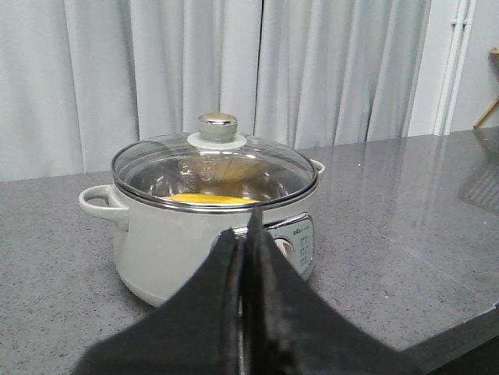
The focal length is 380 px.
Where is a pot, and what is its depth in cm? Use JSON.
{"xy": [167, 232], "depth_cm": 36.1}
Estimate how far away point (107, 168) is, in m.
0.838
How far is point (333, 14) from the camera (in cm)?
96.4
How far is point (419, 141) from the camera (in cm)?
117.8
